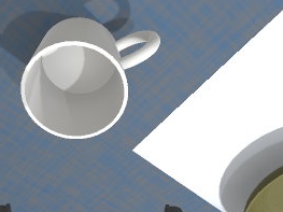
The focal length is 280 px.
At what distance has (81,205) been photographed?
0.392 m

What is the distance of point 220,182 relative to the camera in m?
0.405

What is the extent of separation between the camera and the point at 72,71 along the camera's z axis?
294 mm

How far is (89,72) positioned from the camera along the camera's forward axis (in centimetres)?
29.8

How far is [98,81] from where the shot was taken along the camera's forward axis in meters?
0.304
